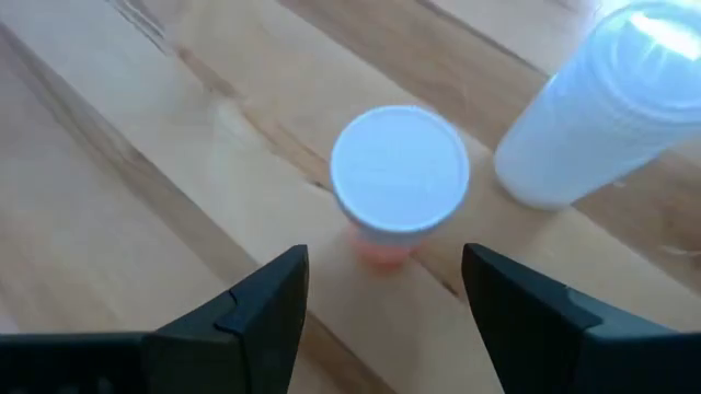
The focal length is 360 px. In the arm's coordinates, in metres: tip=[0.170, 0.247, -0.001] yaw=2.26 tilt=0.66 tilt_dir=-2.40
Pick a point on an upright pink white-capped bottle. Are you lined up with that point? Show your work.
Upright pink white-capped bottle: pixel (400, 175)
Spot straight below the gripper: (391, 256)
Gap right in the image: about -0.001 m
Gap up in the image: about 0.010 m
Image right, in the arm's axes = (cos(yaw), sin(yaw)) = (cos(2.26), sin(2.26)) = (-0.636, 0.772)
Image up, in the arm's axes = (-sin(yaw), cos(yaw)) = (-0.772, -0.636)
Move = gap right * image right + gap up * image up = -0.001 * (-0.636, 0.772) + 0.010 * (-0.772, -0.636) = (-0.007, -0.007) m
New position = tip + move = (0.170, 0.247) + (-0.007, -0.007) = (0.163, 0.240) m
Length of the move = sqrt((-0.007)^2 + (-0.007)^2) = 0.010 m
Lined up (within 0.02 m)? 0.010 < 0.02, so yes
